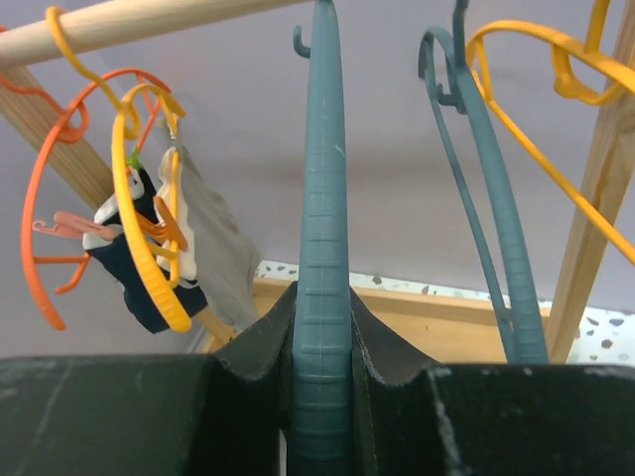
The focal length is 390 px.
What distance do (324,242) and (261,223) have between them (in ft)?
2.32

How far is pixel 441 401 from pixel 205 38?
1.910 feet

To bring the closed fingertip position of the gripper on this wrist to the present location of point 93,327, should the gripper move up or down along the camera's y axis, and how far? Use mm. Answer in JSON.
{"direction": "down", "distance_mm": 120}

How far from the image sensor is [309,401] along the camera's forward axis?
0.08 meters

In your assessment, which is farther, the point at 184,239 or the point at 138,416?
the point at 184,239

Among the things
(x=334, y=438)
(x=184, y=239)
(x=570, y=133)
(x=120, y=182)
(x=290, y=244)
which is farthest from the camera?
(x=290, y=244)

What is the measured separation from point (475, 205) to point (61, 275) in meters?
0.62

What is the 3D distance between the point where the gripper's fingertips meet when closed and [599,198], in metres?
0.22

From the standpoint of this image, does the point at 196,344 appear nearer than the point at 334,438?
No

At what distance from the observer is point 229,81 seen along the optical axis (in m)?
0.55

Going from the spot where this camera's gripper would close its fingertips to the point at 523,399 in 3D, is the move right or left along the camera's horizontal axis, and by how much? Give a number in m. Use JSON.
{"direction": "right", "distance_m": 0.018}

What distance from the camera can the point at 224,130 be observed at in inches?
24.72

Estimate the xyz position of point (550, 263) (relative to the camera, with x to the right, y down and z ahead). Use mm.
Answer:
(335, 29, 577)

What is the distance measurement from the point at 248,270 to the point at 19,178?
0.33 metres

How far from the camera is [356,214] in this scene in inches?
25.92

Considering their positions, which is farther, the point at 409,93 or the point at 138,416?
the point at 409,93

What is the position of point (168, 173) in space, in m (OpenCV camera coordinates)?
(-0.174, -0.079, 0.430)

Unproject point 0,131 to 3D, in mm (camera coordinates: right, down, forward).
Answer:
(-411, -143, 488)

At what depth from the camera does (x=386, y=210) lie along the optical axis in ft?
2.04

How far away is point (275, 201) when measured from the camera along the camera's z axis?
0.72 m

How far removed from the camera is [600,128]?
9.46 inches

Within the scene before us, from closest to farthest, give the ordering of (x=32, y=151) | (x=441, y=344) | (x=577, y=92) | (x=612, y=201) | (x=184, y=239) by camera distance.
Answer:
(x=577, y=92), (x=612, y=201), (x=184, y=239), (x=32, y=151), (x=441, y=344)

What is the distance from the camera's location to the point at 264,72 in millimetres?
517

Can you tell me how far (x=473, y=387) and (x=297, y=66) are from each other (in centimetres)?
52.0

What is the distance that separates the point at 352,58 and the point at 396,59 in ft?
0.17

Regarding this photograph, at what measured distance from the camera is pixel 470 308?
0.62 m

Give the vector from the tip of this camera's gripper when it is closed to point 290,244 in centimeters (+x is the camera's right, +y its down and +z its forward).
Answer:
(-7.1, -1.7, 65.3)
